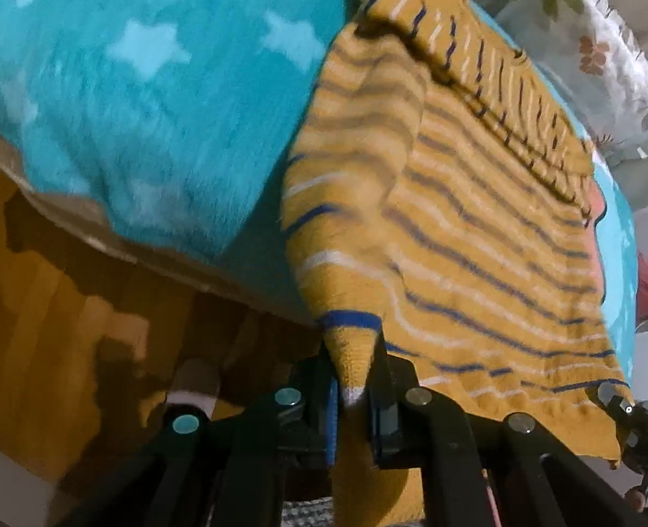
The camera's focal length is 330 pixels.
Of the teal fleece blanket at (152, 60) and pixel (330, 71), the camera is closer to the teal fleece blanket at (152, 60).
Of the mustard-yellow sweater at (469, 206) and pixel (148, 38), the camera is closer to pixel (148, 38).
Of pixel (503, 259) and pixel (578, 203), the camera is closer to pixel (503, 259).
